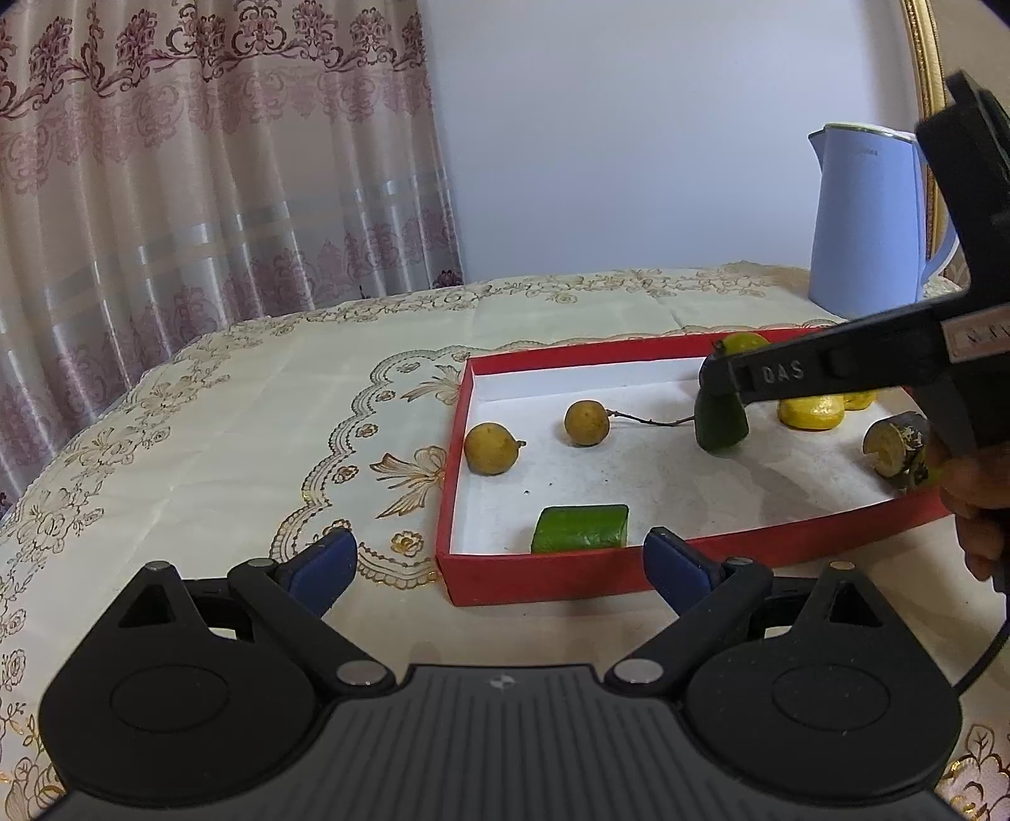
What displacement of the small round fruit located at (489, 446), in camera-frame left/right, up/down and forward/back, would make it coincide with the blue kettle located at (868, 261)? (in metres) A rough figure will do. right 0.42 m, up 0.19 m and forward 0.13 m
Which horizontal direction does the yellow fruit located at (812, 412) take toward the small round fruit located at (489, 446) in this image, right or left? left
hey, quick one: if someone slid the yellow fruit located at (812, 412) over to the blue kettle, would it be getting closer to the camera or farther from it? farther
